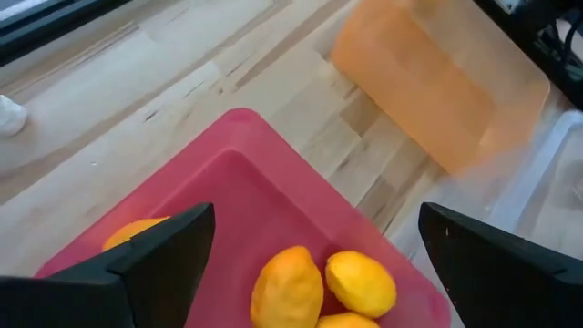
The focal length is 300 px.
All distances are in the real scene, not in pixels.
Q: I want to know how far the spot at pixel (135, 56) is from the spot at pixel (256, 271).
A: 23.5 cm
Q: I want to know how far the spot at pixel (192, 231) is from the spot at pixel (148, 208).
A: 17.9 cm
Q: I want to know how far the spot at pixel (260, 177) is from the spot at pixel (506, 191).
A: 34.1 cm
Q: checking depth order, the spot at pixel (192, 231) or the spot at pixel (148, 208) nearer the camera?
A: the spot at pixel (192, 231)
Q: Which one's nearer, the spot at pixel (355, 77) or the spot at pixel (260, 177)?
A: the spot at pixel (260, 177)
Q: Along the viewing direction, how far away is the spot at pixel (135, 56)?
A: 28.4 cm
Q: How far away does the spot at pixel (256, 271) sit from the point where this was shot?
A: 26.8 cm
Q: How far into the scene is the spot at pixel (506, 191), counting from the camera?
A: 39.9 cm
